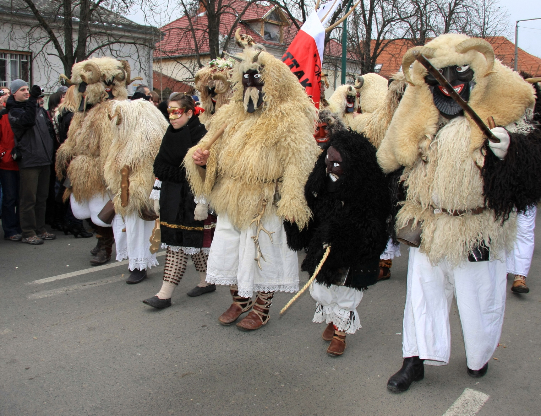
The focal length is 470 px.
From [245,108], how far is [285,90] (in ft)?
1.08

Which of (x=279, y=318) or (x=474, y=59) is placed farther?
(x=279, y=318)

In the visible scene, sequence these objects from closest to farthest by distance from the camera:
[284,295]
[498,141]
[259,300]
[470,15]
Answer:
1. [498,141]
2. [259,300]
3. [284,295]
4. [470,15]

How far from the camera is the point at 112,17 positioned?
1671 centimetres

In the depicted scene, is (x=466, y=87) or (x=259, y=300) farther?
(x=259, y=300)

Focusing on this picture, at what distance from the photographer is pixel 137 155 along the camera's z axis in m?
4.64

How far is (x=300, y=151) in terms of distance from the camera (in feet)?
11.1

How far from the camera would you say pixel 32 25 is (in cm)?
1414

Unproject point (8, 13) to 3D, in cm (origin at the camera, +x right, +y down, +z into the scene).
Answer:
(-685, -508, 1228)

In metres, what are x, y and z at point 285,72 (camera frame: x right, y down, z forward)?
(0.11, -1.01, 3.50)

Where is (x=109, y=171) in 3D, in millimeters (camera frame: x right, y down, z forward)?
(-1647, -371, 4807)

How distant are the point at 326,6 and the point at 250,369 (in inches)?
174

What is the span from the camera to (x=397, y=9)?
16.5m

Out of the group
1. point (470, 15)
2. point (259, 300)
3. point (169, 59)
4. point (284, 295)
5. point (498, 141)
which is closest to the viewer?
point (498, 141)

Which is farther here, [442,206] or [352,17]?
[352,17]

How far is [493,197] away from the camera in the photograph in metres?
2.64

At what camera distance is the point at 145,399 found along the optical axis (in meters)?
2.81

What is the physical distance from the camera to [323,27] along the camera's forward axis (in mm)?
5254

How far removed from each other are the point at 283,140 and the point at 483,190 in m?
1.41

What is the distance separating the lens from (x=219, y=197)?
3.67 meters

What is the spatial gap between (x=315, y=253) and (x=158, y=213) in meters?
1.84

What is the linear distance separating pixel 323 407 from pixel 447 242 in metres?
1.21

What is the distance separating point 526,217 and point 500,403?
2477mm
